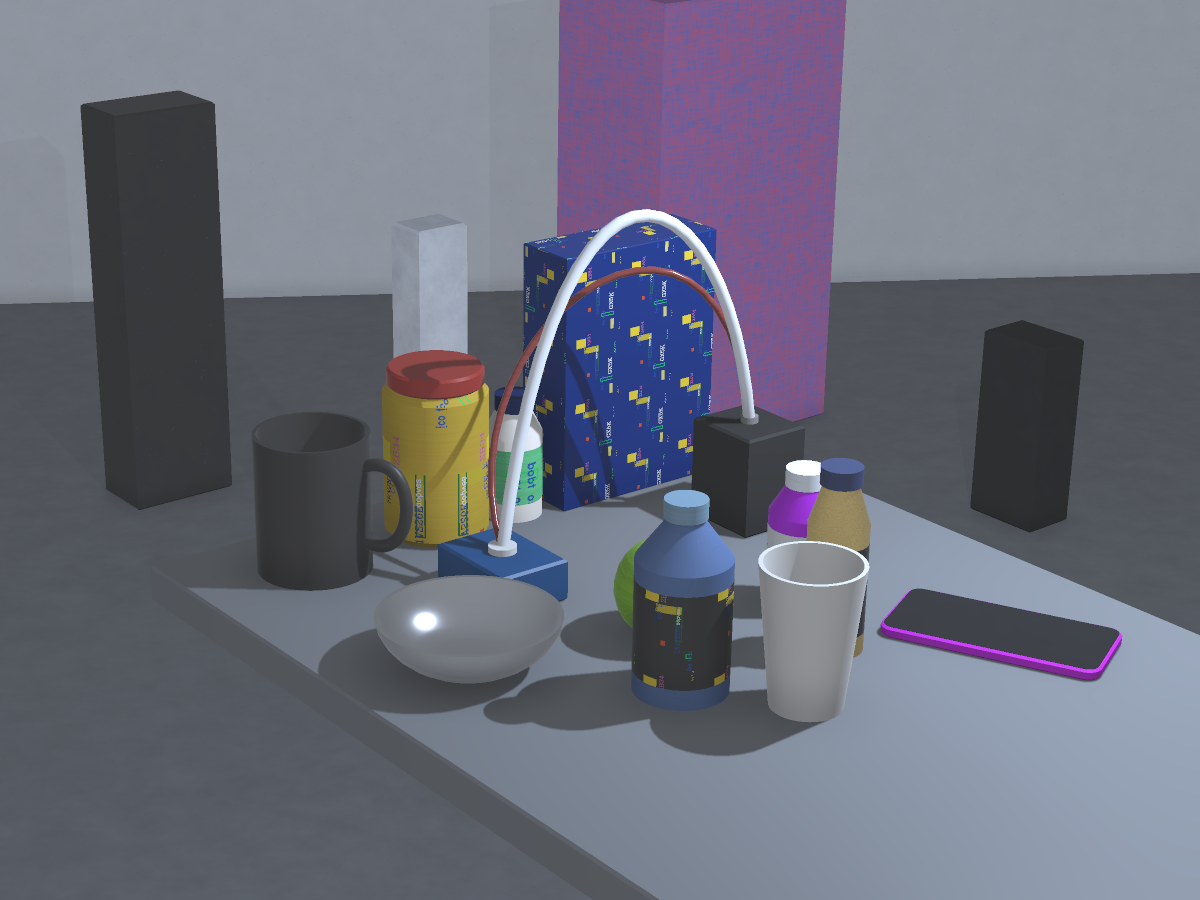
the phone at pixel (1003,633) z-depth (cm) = 160
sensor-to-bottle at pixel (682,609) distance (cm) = 147
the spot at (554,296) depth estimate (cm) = 176
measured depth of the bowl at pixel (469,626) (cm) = 160
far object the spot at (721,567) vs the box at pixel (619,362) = box at pixel (619,362)
